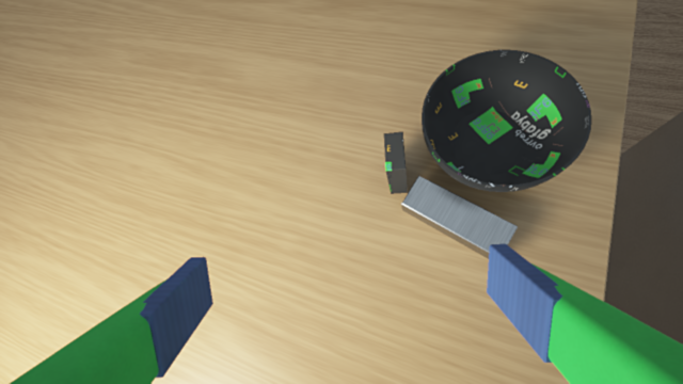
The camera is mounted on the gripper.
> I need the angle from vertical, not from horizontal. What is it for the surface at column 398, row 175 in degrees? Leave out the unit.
0
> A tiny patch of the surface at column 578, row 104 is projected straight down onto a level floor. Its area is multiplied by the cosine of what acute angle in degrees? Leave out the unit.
84
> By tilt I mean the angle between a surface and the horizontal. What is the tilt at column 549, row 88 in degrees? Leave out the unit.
69
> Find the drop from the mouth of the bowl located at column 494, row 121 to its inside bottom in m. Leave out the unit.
0.058
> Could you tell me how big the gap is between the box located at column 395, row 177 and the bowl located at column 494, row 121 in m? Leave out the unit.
0.020
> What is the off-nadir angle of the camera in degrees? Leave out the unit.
22
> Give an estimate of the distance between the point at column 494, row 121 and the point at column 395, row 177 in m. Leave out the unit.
0.147
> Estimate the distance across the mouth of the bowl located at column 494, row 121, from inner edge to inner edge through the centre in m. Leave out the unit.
0.145
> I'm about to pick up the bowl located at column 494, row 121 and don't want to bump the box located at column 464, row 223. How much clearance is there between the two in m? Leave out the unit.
0.013
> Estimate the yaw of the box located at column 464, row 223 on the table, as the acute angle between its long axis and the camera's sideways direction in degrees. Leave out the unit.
34
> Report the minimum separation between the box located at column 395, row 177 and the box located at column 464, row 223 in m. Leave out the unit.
0.006
